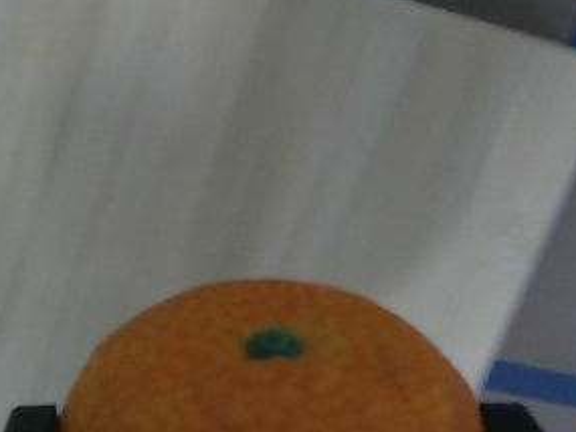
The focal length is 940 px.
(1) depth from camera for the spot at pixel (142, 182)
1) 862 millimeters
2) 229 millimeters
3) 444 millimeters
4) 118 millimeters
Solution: 2)
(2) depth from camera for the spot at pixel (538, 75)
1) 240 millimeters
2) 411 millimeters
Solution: 1)
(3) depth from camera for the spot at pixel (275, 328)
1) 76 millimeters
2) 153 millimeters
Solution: 2)
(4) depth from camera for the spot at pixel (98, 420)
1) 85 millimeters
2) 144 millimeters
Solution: 2)
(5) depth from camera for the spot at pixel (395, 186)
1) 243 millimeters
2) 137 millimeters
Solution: 1)
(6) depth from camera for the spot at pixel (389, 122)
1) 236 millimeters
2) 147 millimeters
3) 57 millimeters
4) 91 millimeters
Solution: 1)
